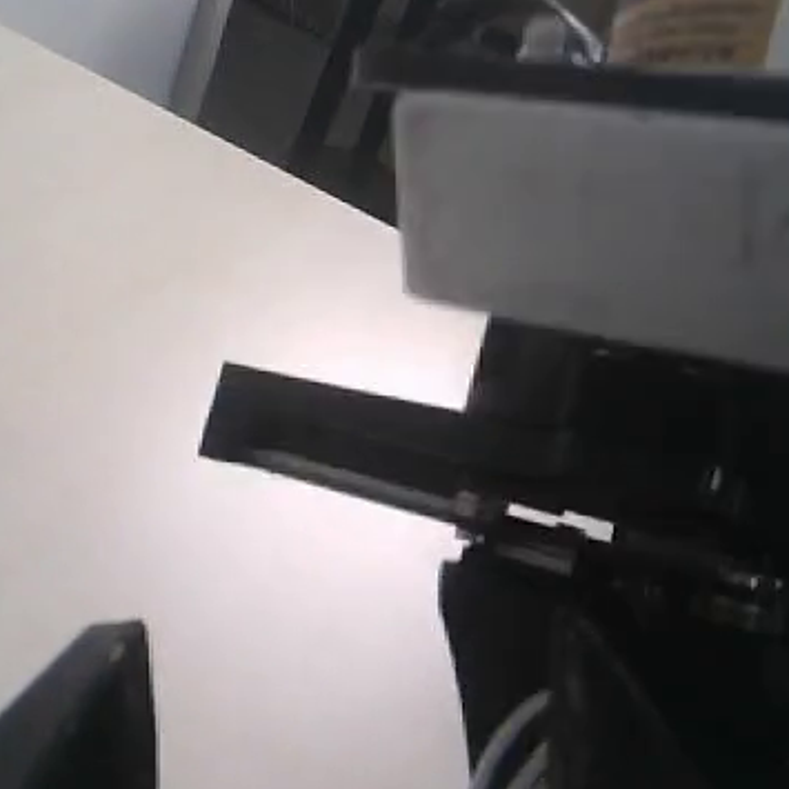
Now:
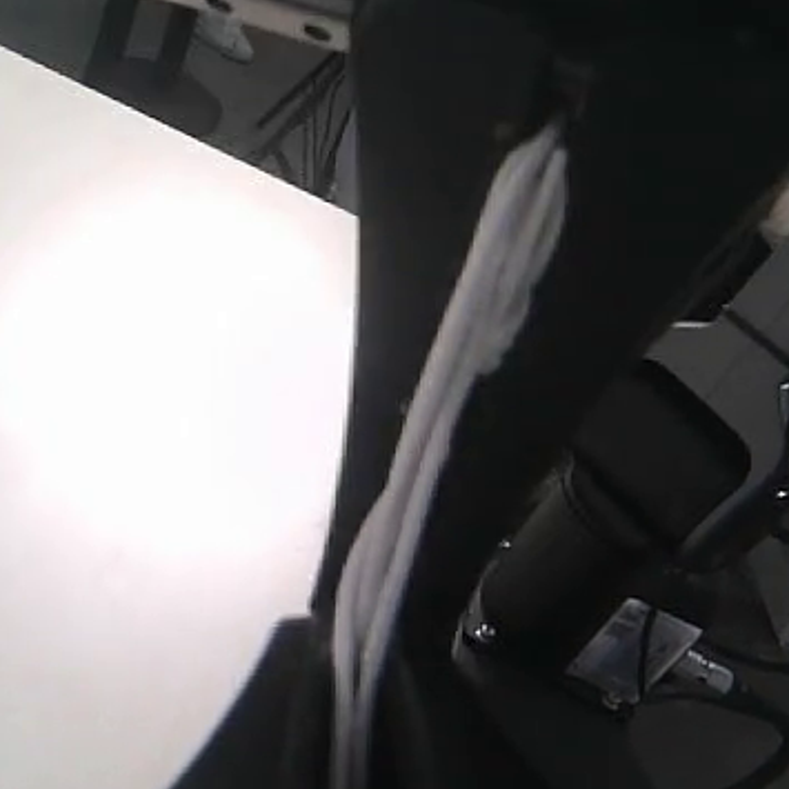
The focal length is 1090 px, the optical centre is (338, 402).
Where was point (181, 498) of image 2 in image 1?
[382, 578]
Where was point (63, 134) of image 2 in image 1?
[283, 226]
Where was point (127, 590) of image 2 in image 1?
[332, 662]
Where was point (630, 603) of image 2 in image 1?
out of view
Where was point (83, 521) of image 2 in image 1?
[293, 592]
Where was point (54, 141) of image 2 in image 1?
[275, 232]
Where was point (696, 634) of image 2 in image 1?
out of view
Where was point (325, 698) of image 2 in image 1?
on the gripper
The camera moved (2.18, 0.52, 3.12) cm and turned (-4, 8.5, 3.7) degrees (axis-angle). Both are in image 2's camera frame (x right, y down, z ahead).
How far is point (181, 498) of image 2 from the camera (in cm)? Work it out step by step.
Match in image 1: (382, 578)
Lens distortion: small
Without the rotation = (382, 578) rotated by (4, -8.5, -3.7) degrees = (229, 503)
Shift in x = 229 - 181 = 48 px
Pixels from centre = 229 - 338 = -109 px
Depth = (focal length * move right - pixels from centre * move ahead) / shift = (1090 * 2.18 - (-109) * 3.12) / 48 = (2376.2 - (-340.08)) / 48 = 2716.28 / 48 = 56.6 cm
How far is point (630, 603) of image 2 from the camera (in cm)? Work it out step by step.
Match in image 1: out of view, so can't triangulate
Estimated depth: about 51.8 cm
